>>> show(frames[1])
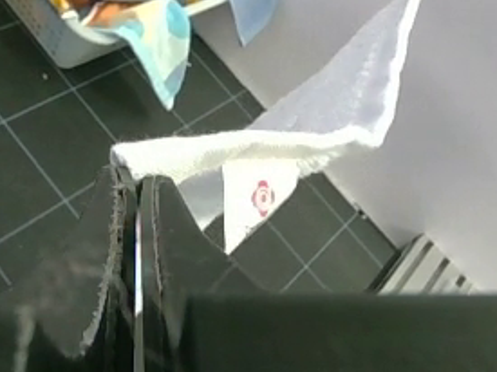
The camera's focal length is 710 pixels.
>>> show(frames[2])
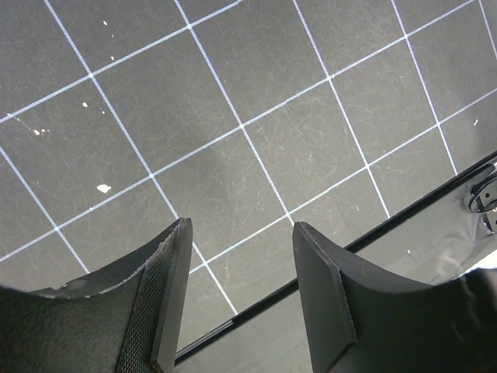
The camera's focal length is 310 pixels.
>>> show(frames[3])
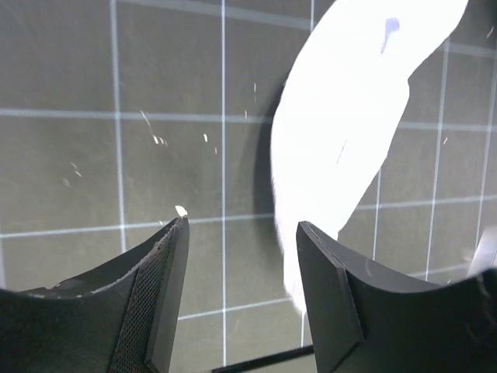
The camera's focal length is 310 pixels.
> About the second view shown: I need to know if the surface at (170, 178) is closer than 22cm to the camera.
No.
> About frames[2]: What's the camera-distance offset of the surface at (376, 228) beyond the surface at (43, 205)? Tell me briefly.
Roughly 7.5cm farther from the camera.
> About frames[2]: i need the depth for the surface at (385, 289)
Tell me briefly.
I'd estimate 6.1cm.
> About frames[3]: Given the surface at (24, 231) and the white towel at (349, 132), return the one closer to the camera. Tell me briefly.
Pretty sure it's the surface at (24, 231).
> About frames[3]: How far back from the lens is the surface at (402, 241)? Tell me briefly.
About 43.4cm from the camera.
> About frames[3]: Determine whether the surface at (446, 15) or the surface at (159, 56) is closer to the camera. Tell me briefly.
The nearer one is the surface at (159, 56).
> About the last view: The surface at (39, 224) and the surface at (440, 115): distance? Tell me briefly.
approx 50.8cm
